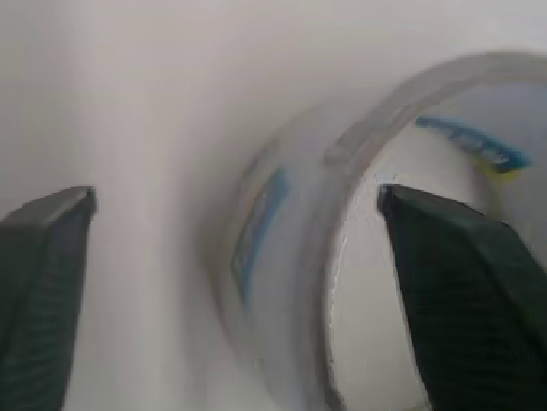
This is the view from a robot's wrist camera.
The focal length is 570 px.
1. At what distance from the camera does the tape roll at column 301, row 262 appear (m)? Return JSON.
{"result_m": 0.098}
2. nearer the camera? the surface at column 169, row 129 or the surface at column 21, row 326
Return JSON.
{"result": "surface at column 21, row 326"}
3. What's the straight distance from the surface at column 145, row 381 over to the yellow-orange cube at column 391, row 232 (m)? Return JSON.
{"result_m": null}
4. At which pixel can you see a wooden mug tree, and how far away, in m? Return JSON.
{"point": null, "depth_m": null}
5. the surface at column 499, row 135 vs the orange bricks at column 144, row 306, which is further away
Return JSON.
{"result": null}
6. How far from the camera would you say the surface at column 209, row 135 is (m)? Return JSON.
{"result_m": 0.132}
